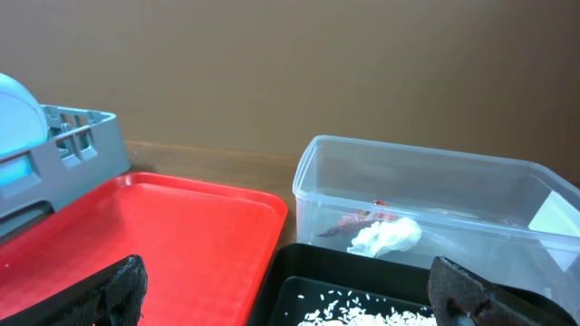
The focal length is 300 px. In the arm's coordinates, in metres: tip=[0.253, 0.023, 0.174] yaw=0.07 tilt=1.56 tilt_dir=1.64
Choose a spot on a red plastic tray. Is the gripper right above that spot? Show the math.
Red plastic tray: at (200, 227)
Where the gripper would land: below the picture
Gap right in the picture ~ -0.111 m
Gap up in the picture ~ 0.251 m
Picture right, in the arm's axes = (cos(yaw), sin(yaw)) = (cos(0.07), sin(0.07)) = (0.998, 0.070)
Picture up, in the arm's axes = (-sin(yaw), cos(yaw)) = (-0.070, 0.998)
Move = gap right * picture right + gap up * picture up = -0.111 * (0.998, 0.070) + 0.251 * (-0.070, 0.998) = (-0.128, 0.243) m
New position = tip + move = (0.253, 0.023) + (-0.128, 0.243) = (0.125, 0.266) m
Distance to move = sqrt((-0.128)**2 + 0.243**2) = 0.275 m
Lined up (within 0.02 m)? 0.275 >= 0.02, so no
